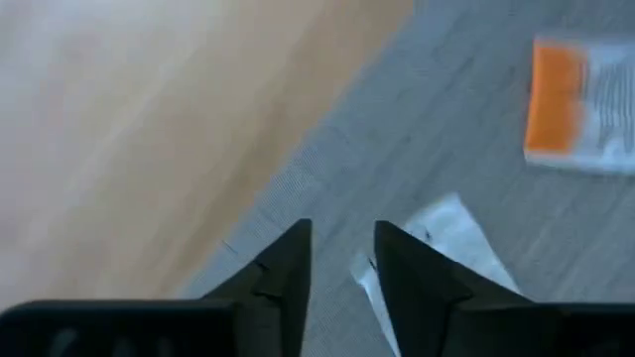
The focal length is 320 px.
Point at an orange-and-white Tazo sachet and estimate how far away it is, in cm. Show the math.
Location: (580, 122)
Opposite edges: (579, 168), (584, 41)
Size in pixels = sqrt((584 - 579)^2 + (168 - 41)^2) = 127 px
Physical size: about 6.8 cm
Distance = focal length * physical size / size in pixels = 320 * 6.8 / 127 = 17.1 cm
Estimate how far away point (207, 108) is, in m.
0.17
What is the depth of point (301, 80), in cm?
17.1
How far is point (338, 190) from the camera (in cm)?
16.4
